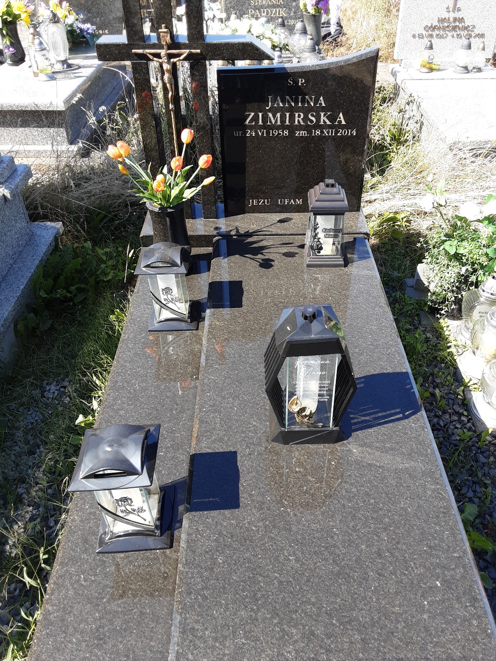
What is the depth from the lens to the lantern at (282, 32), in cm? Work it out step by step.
Edge pixels: (277, 19), (287, 44)
Real size parallel to the image plane: about 20.8 cm
Size in pixels = sqrt((287 - 277)^2 + (44 - 19)^2) = 27 px
Focal length: about 530 px
Depth = focal length * real size / size in pixels = 530 * 20.8 / 27 = 408.3 cm
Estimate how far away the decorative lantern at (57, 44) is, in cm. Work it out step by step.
Edge pixels: (51, 9), (62, 70)
Real size parallel to the image plane: about 42.7 cm
Size in pixels = sqrt((62 - 51)^2 + (70 - 9)^2) = 62 px
Depth = focal length * real size / size in pixels = 530 * 42.7 / 62 = 365.0 cm
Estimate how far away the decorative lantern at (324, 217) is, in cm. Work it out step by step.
Edge pixels: (329, 178), (324, 267)
Real size parallel to the image plane: about 32.7 cm
Size in pixels = sqrt((329 - 324)^2 + (267 - 178)^2) = 89 px
Depth = focal length * real size / size in pixels = 530 * 32.7 / 89 = 194.7 cm
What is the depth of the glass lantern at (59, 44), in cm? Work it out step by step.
Edge pixels: (51, 9), (62, 70)
Real size parallel to the image plane: about 42.6 cm
Size in pixels = sqrt((62 - 51)^2 + (70 - 9)^2) = 62 px
Depth = focal length * real size / size in pixels = 530 * 42.6 / 62 = 364.2 cm
